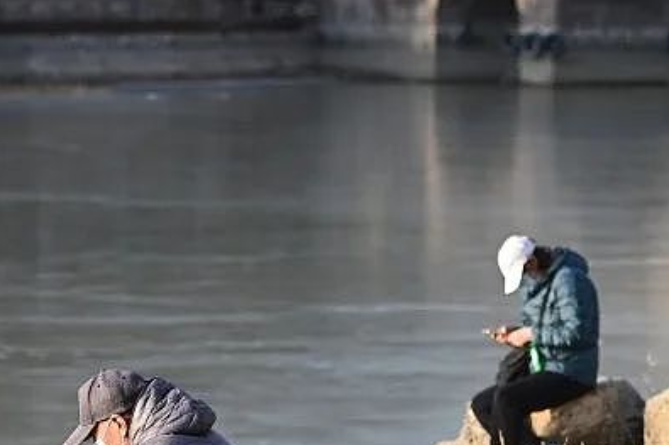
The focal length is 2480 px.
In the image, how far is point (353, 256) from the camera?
71.6 ft

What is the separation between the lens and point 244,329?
1740 centimetres

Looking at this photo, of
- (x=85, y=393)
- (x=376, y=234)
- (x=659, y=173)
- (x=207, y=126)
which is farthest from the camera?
(x=207, y=126)

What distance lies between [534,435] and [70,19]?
38.0 meters

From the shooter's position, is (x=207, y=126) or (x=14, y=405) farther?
(x=207, y=126)

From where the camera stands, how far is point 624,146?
35056mm

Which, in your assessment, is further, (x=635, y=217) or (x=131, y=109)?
(x=131, y=109)

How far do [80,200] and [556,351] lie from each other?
16.7 meters

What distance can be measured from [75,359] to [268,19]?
38091 mm

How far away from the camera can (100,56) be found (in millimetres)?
47313

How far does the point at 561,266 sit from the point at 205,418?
436 cm

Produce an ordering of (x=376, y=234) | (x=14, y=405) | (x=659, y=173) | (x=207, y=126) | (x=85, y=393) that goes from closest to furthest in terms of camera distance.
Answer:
(x=85, y=393) → (x=14, y=405) → (x=376, y=234) → (x=659, y=173) → (x=207, y=126)

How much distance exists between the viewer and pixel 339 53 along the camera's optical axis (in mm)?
55706

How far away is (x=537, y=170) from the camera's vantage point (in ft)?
102

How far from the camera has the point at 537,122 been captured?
4081cm

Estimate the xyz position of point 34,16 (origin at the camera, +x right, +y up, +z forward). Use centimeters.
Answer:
(-563, 388, 4689)

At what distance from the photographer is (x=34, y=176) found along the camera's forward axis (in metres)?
29.1

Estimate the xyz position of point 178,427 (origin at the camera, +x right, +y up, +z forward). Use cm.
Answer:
(-36, -47, 569)

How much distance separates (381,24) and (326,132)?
18.4 meters

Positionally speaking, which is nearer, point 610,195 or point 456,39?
point 610,195

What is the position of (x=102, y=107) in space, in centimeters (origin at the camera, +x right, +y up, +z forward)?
(-392, 195, 4211)

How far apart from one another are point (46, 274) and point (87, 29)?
89.2ft

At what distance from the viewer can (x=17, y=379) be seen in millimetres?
15261
